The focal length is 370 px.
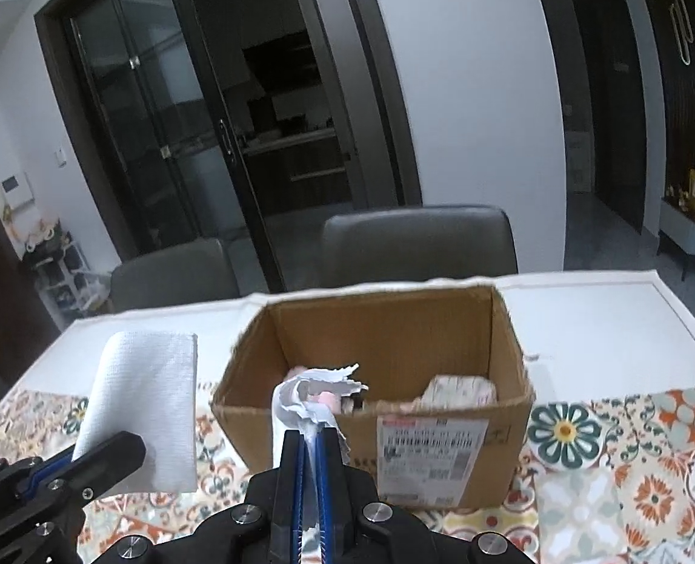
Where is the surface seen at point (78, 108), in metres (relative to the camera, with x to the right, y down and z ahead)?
(-1.316, -0.972, 1.401)

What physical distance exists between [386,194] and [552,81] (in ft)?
2.768

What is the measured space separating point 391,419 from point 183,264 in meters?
0.702

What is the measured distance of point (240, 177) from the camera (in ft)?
5.095

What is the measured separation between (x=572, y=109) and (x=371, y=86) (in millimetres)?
2545

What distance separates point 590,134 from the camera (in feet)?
8.863

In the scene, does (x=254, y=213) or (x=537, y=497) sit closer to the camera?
(x=537, y=497)

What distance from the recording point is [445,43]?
3.536ft

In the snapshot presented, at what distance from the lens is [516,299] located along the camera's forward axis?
0.554 m

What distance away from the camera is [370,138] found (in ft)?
4.800

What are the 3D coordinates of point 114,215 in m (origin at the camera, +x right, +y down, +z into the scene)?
(-1.213, -0.399, 1.689)

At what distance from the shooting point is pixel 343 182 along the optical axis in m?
3.346

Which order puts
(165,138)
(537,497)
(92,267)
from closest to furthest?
(537,497), (165,138), (92,267)

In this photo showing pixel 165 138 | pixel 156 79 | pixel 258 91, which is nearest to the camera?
pixel 156 79

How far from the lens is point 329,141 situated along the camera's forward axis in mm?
3189

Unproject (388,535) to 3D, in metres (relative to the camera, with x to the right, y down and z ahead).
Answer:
(0.010, 0.052, 0.065)

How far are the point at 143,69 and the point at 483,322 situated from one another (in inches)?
69.96

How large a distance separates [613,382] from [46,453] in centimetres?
84.9

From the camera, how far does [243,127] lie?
11.546 feet

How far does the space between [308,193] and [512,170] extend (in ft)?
7.992

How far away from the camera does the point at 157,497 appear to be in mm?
340

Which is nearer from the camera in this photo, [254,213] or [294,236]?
[254,213]

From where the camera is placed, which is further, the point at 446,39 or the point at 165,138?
the point at 165,138
